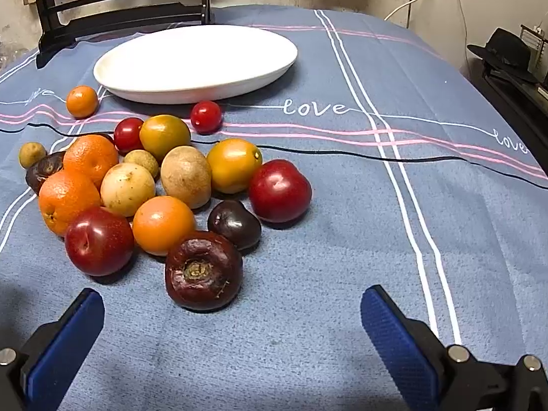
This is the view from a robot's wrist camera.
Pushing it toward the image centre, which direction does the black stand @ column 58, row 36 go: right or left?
right
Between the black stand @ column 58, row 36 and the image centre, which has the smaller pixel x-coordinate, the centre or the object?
the object
